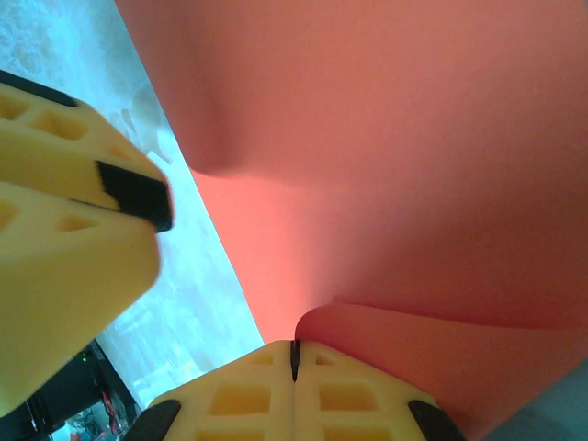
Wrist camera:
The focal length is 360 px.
Depth estimate for the point at (259, 34), please. (in mm) Roughly is fine. Leave out the unit.
79

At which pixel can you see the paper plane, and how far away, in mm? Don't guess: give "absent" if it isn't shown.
absent

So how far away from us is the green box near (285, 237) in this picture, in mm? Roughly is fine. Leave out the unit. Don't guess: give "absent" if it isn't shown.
absent

